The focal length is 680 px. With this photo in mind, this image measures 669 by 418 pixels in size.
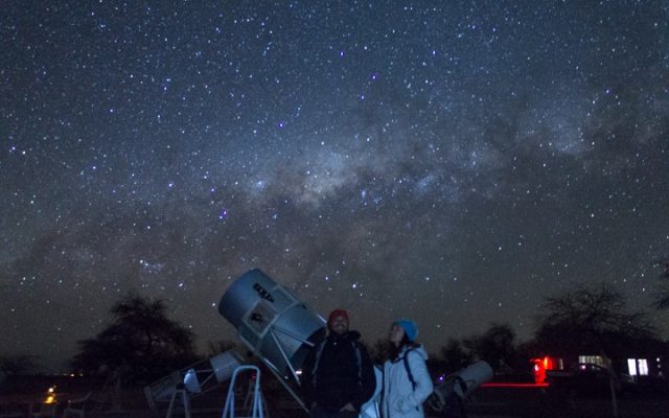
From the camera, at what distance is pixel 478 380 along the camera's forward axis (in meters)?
11.8

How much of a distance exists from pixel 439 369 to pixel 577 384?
11194mm

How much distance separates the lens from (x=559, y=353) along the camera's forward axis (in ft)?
128

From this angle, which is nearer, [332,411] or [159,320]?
[332,411]

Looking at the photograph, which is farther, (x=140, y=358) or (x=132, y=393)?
(x=140, y=358)

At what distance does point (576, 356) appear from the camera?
40.8 metres

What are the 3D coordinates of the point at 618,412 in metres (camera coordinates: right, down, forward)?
(7.08, 5.08, 17.08)

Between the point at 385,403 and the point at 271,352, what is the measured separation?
2.91 m

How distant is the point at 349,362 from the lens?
5641 millimetres

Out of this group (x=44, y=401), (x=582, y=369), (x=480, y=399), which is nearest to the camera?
(x=44, y=401)

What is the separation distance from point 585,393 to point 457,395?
59.5ft

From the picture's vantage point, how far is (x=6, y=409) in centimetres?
1784

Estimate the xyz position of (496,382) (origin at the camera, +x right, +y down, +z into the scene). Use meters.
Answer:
(5.88, 6.34, 24.91)

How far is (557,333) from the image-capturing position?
117ft

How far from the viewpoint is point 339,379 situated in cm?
558

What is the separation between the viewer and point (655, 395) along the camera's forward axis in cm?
2578

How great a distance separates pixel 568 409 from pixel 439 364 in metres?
27.9

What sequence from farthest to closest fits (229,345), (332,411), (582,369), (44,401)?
(229,345), (582,369), (44,401), (332,411)

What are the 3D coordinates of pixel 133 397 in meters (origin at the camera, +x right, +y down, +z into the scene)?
(-6.83, 6.40, 23.22)

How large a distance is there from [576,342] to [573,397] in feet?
61.4

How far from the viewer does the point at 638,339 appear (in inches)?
1396

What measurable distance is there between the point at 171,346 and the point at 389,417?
111ft

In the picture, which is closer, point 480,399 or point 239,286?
point 239,286
